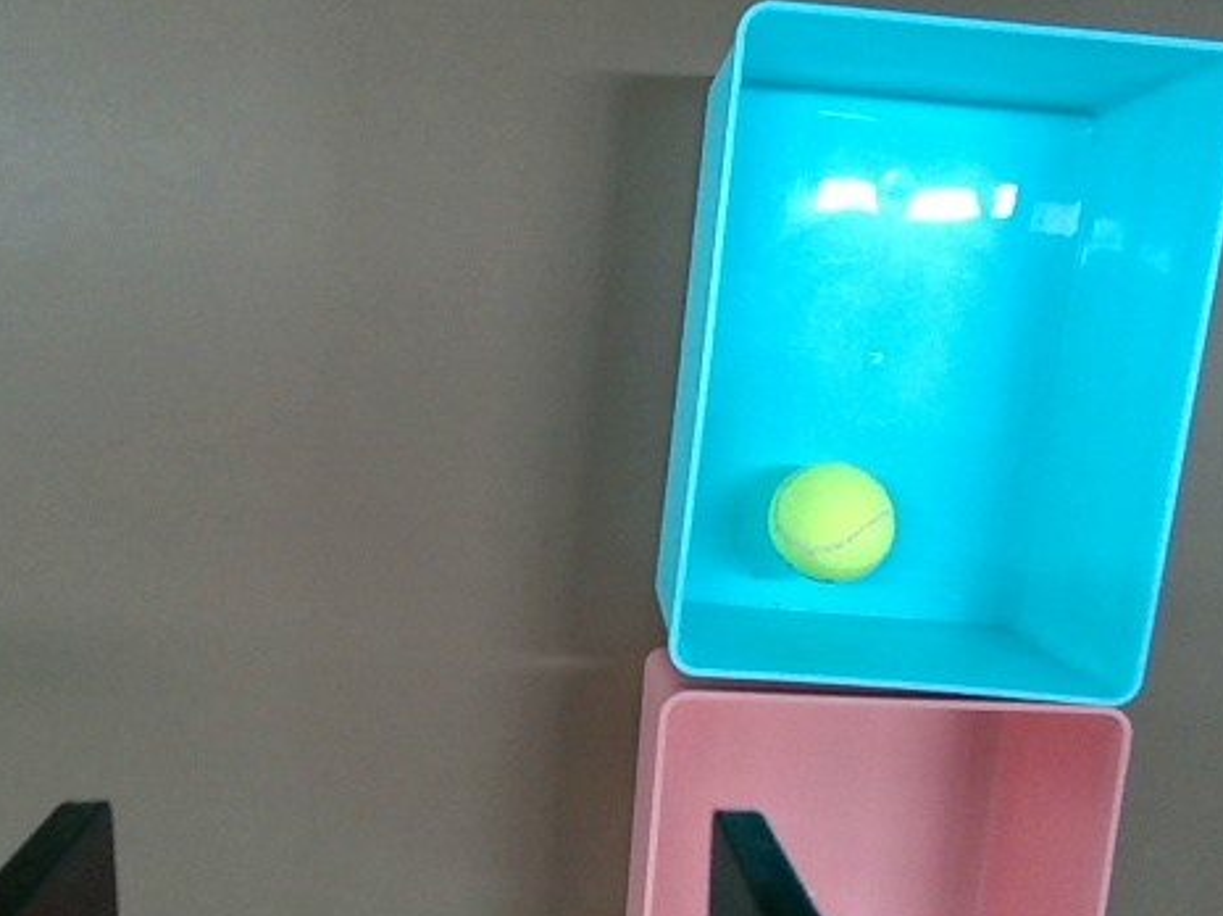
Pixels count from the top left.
[request] As a diptych made by cutting this image in two, which panel omits the blue bin at pixel (958, 240), left or right? Return JSON.
[reply] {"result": "left"}
[request] Would turning the camera right swing it toward or away from the blue bin at pixel (958, 240)? Return JSON.
[reply] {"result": "toward"}
[request] Does a rightward nudge carry the pink bin at pixel (940, 825) toward the centre or away from the centre of the image? Return JSON.
[reply] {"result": "away from the centre"}
